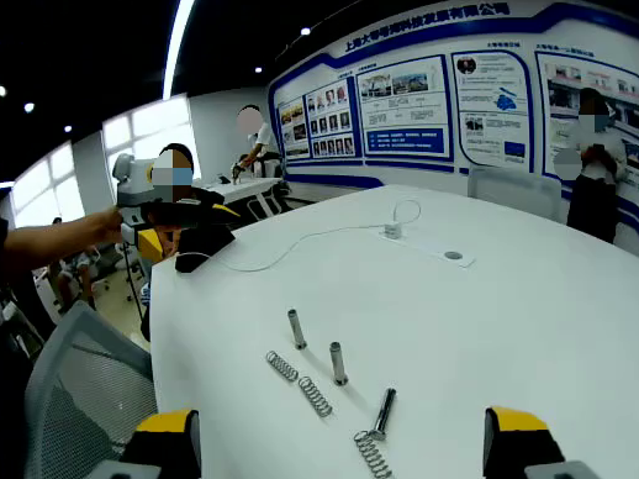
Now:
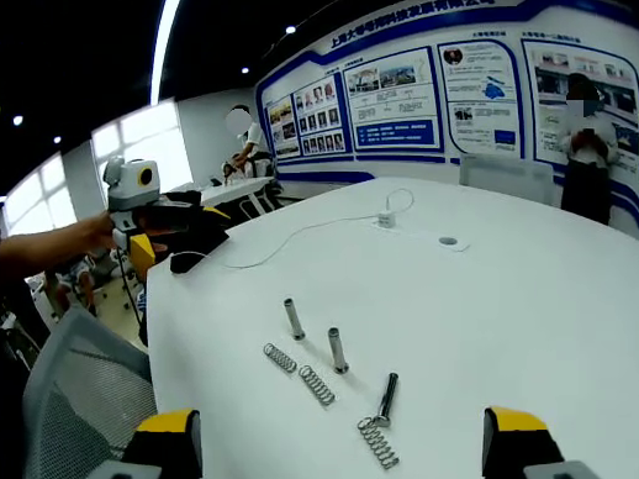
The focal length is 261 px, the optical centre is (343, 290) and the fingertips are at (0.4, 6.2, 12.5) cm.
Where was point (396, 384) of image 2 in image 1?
[393, 399]
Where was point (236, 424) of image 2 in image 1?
[236, 428]
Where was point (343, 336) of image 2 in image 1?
[344, 348]
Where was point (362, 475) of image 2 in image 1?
out of view
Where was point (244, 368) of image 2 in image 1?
[246, 374]
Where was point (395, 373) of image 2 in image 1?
[393, 389]
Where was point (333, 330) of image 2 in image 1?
[335, 344]
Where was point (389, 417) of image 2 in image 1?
[384, 432]
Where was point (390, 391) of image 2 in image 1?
[387, 406]
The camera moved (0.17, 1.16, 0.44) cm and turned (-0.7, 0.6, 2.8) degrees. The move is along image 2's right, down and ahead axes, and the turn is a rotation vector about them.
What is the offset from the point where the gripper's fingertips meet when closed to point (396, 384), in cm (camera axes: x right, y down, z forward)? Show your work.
Same point in image 1: (393, 399)
Lens distortion: small
Corrected for the turn = (393, 399) rotated by (0.7, -0.6, -2.8) degrees = (395, 393)
Parallax in y = 393 - 384 = 9 px, too small to triangulate
Depth: about 25.5 cm
Right of the camera: about 5.5 cm
Down from the camera: about 9.8 cm
Offset = (right, down, depth) - fingertips = (5.5, 9.8, 25.5) - (0.4, 6.2, 12.5) = (5.1, 3.6, 13.0) cm
If I closed now, would that point be between the fingertips? no
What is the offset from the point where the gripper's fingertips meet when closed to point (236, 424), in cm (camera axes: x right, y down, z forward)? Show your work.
Same point in image 1: (236, 428)
Lens distortion: too large to triangulate
Depth: about 23.3 cm
Right of the camera: about -11.4 cm
Down from the camera: about 14.1 cm
Offset = (right, down, depth) - fingertips = (-11.4, 14.1, 23.3) - (0.4, 6.2, 12.5) = (-11.8, 7.9, 10.8) cm
If I closed now, would that point be between the fingertips? no
